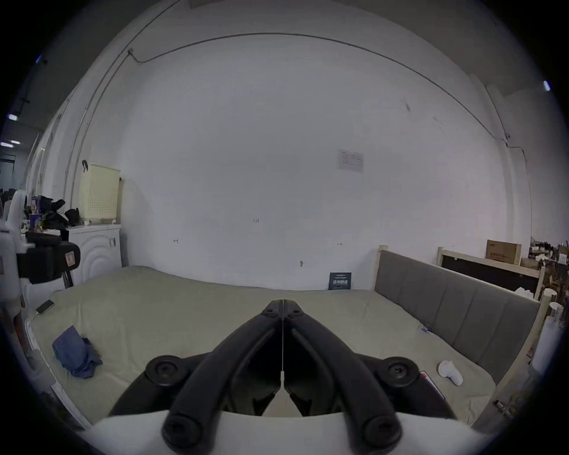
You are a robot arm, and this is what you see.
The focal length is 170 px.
Measured from the camera, the spot at pixel (164, 183) is 1.125 meters away.
From where the picture was taken, the spot at pixel (206, 104) is about 1.101 meters away.
The z-distance from the camera to the spot at pixel (192, 176) is 1.131 meters.
The distance from the camera to the spot at pixel (402, 214) is 1.190 meters.
The estimated distance from the spot at pixel (267, 249) to the spot at pixel (206, 104) is 1.339 meters.
Measured from the camera, the spot at pixel (175, 202) is 1.136 meters away.
